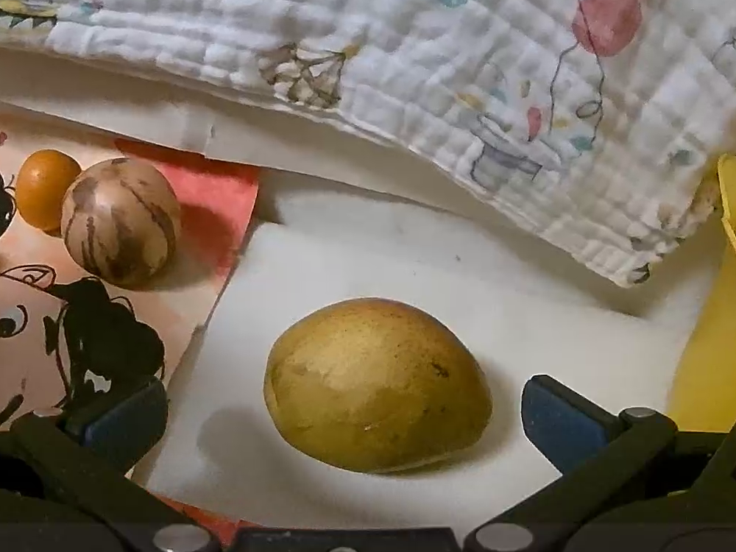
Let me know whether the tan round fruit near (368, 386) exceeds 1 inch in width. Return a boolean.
true
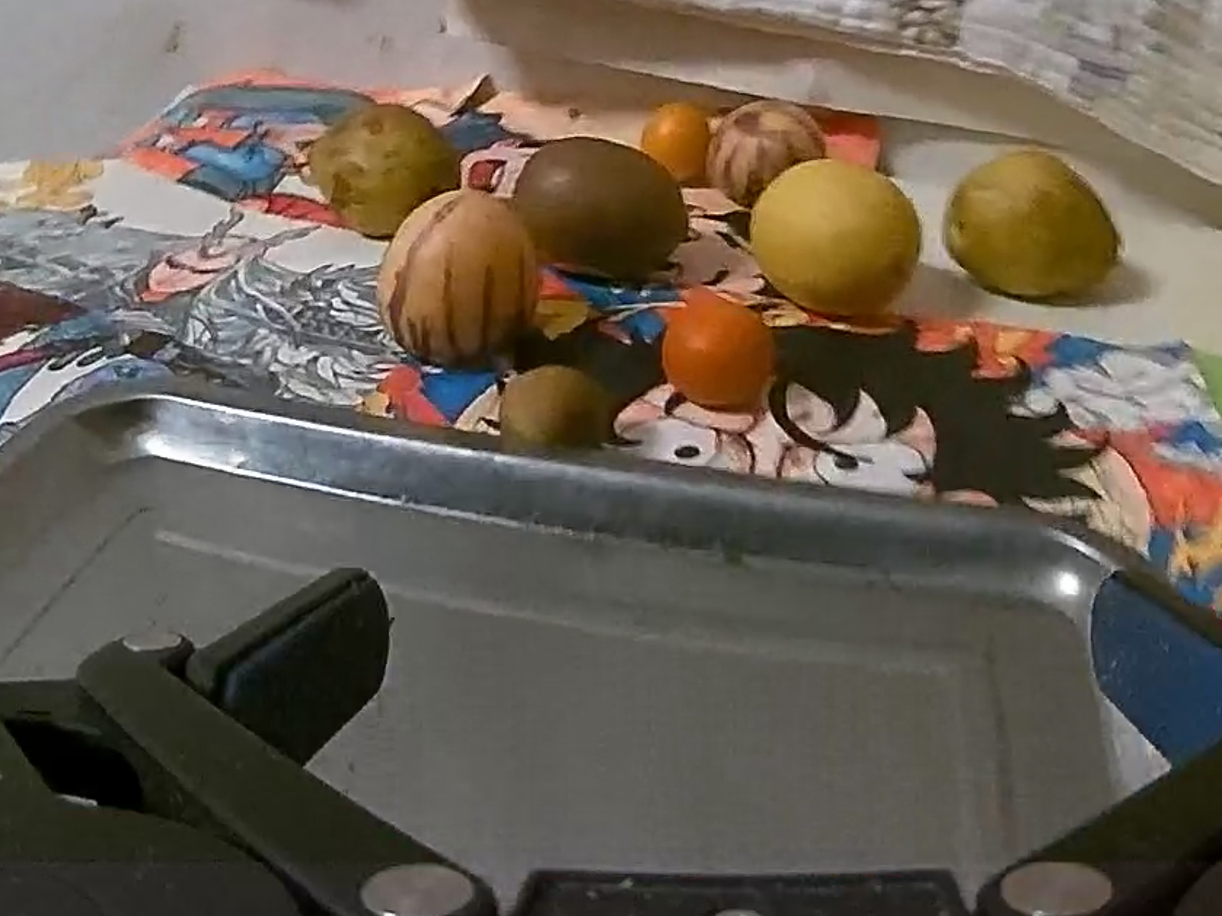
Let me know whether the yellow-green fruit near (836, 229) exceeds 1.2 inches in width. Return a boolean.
true
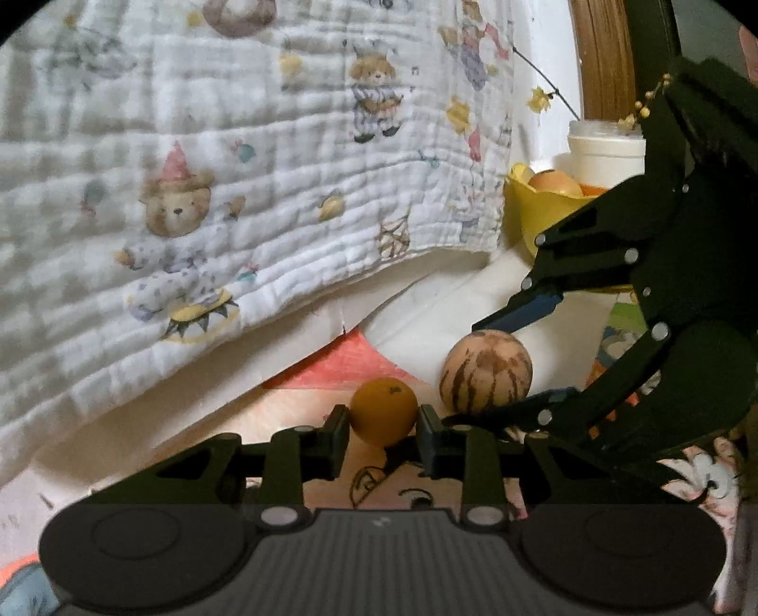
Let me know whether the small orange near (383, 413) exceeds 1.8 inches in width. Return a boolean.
false
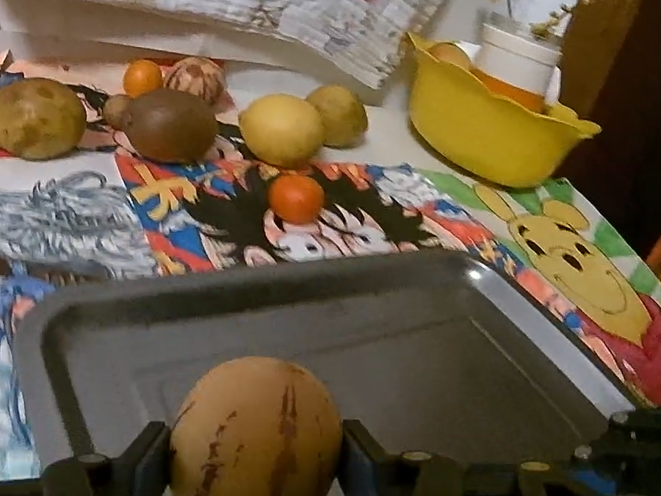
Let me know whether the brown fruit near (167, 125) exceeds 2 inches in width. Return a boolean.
true
